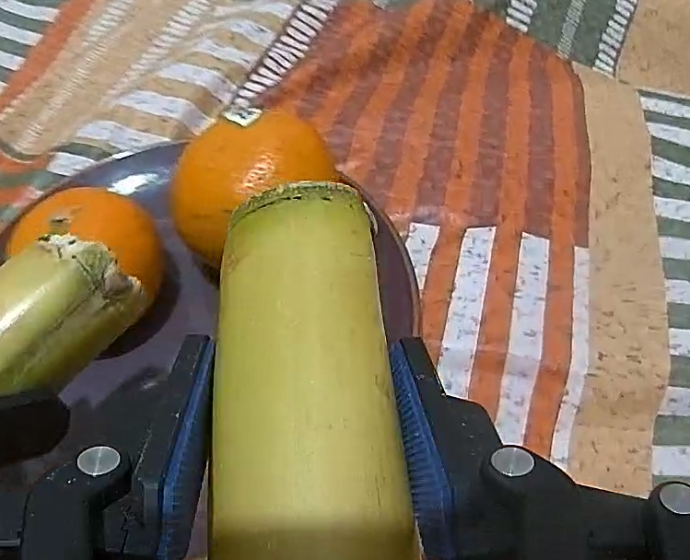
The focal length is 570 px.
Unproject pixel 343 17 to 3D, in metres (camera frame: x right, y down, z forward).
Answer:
(0.001, -0.159, 0.323)

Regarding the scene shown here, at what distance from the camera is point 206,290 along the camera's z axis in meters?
0.225

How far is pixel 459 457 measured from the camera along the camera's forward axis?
84mm

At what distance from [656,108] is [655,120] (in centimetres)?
1.2

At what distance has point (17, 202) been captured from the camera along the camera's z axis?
0.252 metres

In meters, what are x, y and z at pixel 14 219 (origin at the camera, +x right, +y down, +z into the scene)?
(-0.153, -0.025, 0.231)

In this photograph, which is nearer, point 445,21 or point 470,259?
point 470,259

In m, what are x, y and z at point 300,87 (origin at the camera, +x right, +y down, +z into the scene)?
(-0.023, -0.101, 0.286)

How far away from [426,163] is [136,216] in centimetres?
12.8

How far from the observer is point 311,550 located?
7.9 cm

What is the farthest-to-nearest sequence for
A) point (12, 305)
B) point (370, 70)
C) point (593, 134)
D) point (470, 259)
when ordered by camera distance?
point (370, 70), point (593, 134), point (470, 259), point (12, 305)

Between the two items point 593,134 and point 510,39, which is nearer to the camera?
point 593,134

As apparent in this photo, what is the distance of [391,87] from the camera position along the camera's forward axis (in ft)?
0.945

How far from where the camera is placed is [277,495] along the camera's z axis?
85mm

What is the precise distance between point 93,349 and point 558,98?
0.251 metres

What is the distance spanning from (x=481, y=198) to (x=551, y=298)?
2.15 inches

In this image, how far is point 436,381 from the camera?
0.339 feet

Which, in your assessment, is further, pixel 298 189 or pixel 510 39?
pixel 510 39

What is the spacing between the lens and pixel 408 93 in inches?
11.09

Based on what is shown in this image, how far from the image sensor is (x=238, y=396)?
0.100 meters

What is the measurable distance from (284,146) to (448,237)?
0.250ft

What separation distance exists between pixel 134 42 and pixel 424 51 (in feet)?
0.618

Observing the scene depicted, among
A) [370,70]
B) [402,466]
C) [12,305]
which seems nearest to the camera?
[402,466]
